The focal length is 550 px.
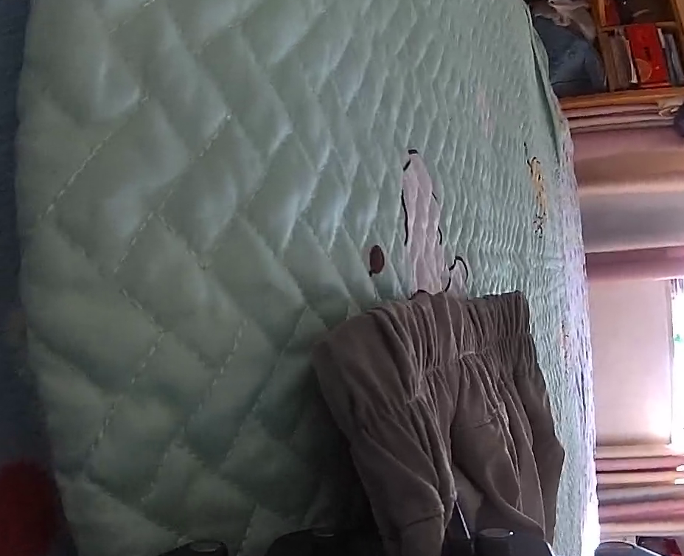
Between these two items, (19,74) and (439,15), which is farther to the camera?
(439,15)

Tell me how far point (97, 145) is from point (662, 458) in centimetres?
274.1

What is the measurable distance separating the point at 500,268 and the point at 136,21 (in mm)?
319

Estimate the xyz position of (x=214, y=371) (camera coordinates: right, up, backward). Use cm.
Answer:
(-2.4, -1.7, -10.2)

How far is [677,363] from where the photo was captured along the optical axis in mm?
2298

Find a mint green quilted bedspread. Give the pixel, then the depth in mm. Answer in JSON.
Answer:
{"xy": [182, 202], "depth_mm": 98}

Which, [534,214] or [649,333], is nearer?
[534,214]

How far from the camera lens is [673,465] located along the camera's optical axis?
2.160 metres

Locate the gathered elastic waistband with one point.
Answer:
(462, 318)

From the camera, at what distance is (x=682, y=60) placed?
5.824ft

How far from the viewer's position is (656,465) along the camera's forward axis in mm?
2194

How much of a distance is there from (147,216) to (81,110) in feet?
0.072

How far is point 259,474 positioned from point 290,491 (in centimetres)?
1.2

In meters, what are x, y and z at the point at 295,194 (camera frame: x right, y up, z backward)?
(-0.012, 0.020, -0.133)

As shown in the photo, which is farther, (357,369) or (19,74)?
(357,369)

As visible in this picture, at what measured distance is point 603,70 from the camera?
1940 mm

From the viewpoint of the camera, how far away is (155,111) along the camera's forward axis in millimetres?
93

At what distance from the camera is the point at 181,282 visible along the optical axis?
97mm

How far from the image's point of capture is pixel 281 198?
12.8 cm
